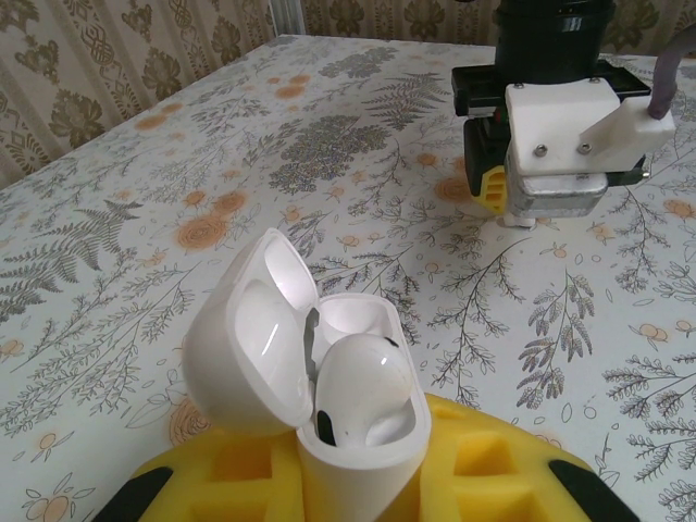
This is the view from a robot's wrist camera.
[request] Need depth of the surface at (244, 203) from the camera.
[reply] about 38 centimeters
[request] Need depth of the surface at (371, 427) from the camera.
[reply] about 6 centimeters
[request] Need depth of the surface at (294, 287) from the camera.
[reply] about 9 centimeters
[request] Need depth of the surface at (262, 157) from the camera.
[reply] about 44 centimeters
[request] Need depth of the surface at (373, 313) from the camera.
[reply] about 10 centimeters
[request] Need depth of the surface at (524, 460) from the camera.
[reply] about 6 centimeters
[request] Between the surface at (524, 460) and the surface at (373, 313), what's the distance?
[reply] about 5 centimeters
